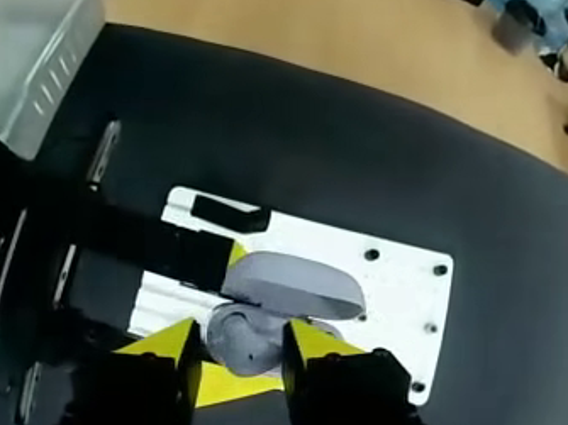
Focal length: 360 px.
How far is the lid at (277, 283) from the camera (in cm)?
11.7
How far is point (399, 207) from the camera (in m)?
0.36
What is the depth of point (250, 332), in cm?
11.9
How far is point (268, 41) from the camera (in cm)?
135.5
